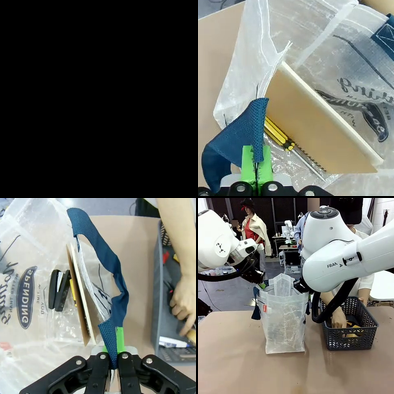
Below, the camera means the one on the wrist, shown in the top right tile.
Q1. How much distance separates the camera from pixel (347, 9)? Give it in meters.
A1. 0.20

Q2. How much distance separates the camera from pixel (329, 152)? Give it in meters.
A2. 0.37

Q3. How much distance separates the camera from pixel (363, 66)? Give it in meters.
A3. 0.27

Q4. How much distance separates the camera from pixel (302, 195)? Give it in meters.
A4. 0.10

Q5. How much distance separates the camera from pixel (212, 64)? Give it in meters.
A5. 0.42

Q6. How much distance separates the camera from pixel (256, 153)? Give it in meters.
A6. 0.13

